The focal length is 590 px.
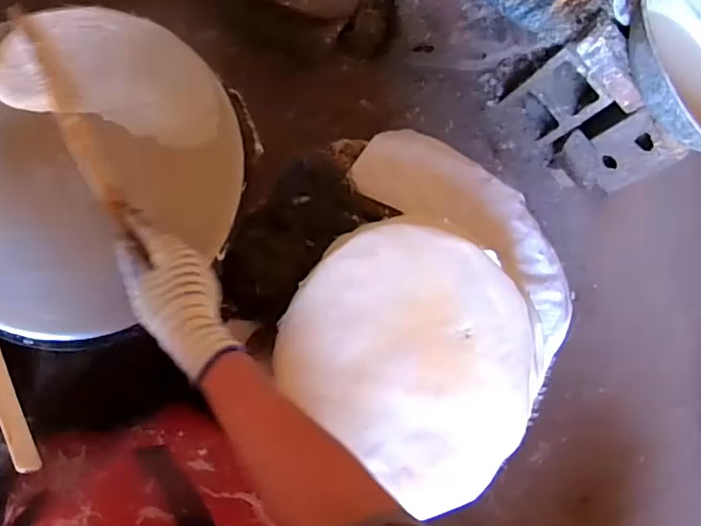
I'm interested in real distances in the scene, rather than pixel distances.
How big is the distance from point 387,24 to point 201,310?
1280mm

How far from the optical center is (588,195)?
5.883 ft

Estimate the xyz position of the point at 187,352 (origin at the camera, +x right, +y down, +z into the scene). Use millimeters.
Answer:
(-131, 75, 466)

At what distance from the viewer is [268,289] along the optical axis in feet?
2.53

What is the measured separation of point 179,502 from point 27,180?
35.0cm

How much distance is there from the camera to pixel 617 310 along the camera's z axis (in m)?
1.73

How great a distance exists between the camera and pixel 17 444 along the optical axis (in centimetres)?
36.0

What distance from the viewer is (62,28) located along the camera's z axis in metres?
0.56

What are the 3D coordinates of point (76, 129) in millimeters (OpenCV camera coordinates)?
(-270, -132, 529)

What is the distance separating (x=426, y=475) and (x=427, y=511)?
0.360 ft

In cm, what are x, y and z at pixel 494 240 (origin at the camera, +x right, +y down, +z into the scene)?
(23.3, -3.1, 92.3)

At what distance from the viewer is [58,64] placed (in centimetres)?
54.1

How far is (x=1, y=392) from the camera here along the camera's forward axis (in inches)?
14.75

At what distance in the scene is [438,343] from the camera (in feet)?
2.50

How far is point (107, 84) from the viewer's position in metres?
0.57

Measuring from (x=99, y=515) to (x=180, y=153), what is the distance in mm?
374
